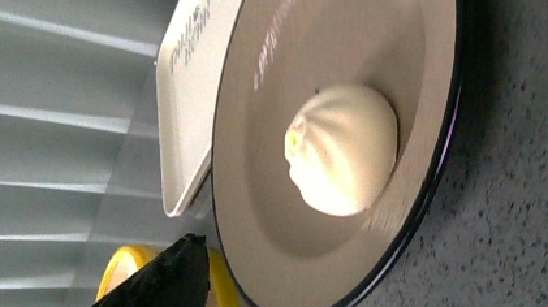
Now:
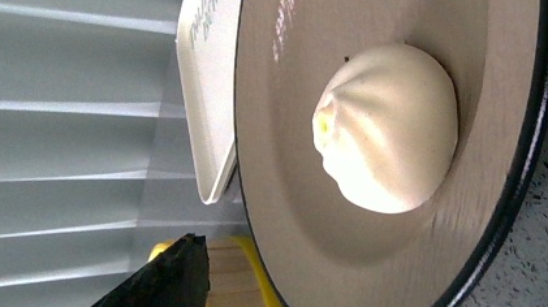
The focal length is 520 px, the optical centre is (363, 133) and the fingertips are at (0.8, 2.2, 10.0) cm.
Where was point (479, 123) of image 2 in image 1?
[409, 146]
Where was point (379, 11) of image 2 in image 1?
[346, 57]
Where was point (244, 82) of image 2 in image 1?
[225, 104]
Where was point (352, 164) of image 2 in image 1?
[313, 174]
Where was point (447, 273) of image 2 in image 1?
[377, 255]
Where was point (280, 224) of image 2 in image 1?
[245, 227]
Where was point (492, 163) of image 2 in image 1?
[415, 174]
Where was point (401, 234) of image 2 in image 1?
[346, 232]
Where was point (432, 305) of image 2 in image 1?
[364, 278]
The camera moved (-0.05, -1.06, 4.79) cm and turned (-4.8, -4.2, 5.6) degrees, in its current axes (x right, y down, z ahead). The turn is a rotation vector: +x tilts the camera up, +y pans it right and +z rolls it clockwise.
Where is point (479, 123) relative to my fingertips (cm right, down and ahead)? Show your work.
In image 1: (409, 146)
Lens distortion: small
With the camera's turn undone = (409, 146) rotated by (4.8, 4.2, -5.6) degrees = (447, 96)
Parallax in x = 447 - 479 = -32 px
Pixels from centre = 447 - 363 = 84 px
Depth = (focal length * move right - pixels from centre * move ahead) / parallax = (520 * (-0.05) - 84 * 4.79) / (-32) = (-26 - 402.36) / (-32) = -428.36 / (-32) = 13.4 cm
Right of the camera = (x - centre x) * depth / focal length = (479 - 363) * 13.4 / 520 = 3.0 cm
Down from the camera = (y - centre y) * depth / focal length = (123 - 133) * 13.4 / 520 = -0.3 cm
Offset = (right, down, depth) - fingertips = (3.0, -0.3, 13.4) - (0.8, 2.2, 10.0) = (2.2, -2.5, 3.4) cm
Between the fingers? no
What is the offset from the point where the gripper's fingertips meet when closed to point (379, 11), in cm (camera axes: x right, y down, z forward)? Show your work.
In image 1: (346, 57)
Lens distortion: small
With the camera's turn undone = (346, 57) rotated by (4.8, 4.2, -5.6) degrees = (375, 12)
Parallax in x = 375 - 379 = -4 px, too small to triangulate
Depth ~ 22.2 cm
Right of the camera = (x - centre x) * depth / focal length = (379 - 363) * 22.2 / 520 = 0.7 cm
Down from the camera = (y - centre y) * depth / focal length = (11 - 133) * 22.2 / 520 = -5.2 cm
Offset = (right, down, depth) - fingertips = (0.7, -5.2, 22.2) - (0.8, 2.2, 10.0) = (-0.1, -7.4, 12.2) cm
Between the fingers? no
